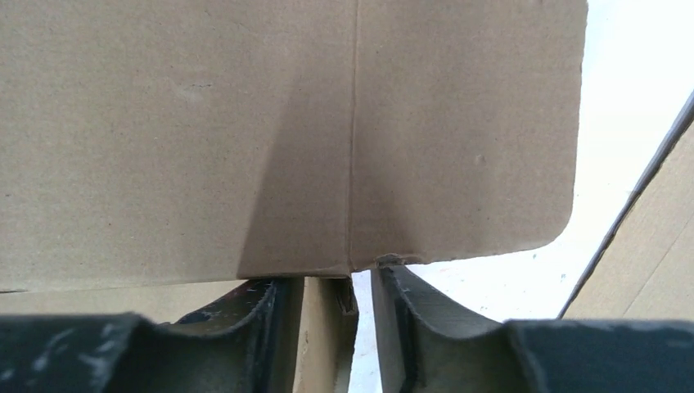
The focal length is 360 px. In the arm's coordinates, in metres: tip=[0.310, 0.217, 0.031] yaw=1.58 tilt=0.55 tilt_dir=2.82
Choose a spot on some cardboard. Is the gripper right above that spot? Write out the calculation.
Cardboard: at (634, 286)
Going straight down, the gripper lands at: (337, 247)
Error right in the image ≈ 0.192 m
Error up in the image ≈ -0.056 m
Image right, in the arm's axes = (cos(yaw), sin(yaw)) = (cos(1.58), sin(1.58)) = (-0.009, 1.000)
Image up, in the arm's axes = (-sin(yaw), cos(yaw)) = (-1.000, -0.009)
Move = error right * image right + error up * image up = 0.192 * (-0.009, 1.000) + (-0.056) * (-1.000, -0.009) = (0.054, 0.193) m
Target = tip + move = (0.310, 0.217) + (0.054, 0.193) = (0.364, 0.410) m
Length of the move = sqrt(0.054^2 + 0.193^2) = 0.200 m
Lined up (within 0.02 m)? 0.200 >= 0.02, so no
